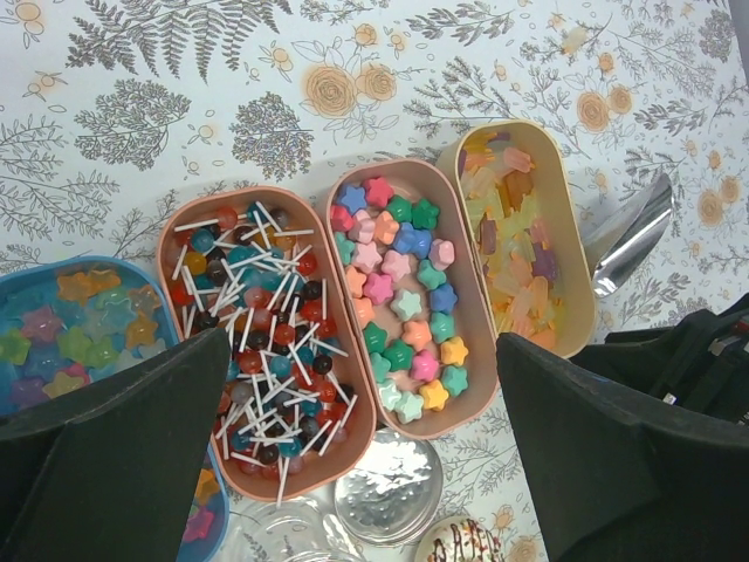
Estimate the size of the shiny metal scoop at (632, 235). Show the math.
True span: about 9.0 cm
Edges: (591, 272), (672, 201)
Apparent span = sqrt((672 - 591)^2 + (272 - 201)^2) = 108 px
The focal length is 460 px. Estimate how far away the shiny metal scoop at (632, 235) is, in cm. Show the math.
Distance = focal length * true span / apparent span = 460 * 9.0 / 108 = 38.3 cm
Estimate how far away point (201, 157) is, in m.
0.311
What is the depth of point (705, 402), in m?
0.284
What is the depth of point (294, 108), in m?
0.335
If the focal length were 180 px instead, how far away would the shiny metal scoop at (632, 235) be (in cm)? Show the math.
Distance = focal length * true span / apparent span = 180 * 9.0 / 108 = 15.0 cm
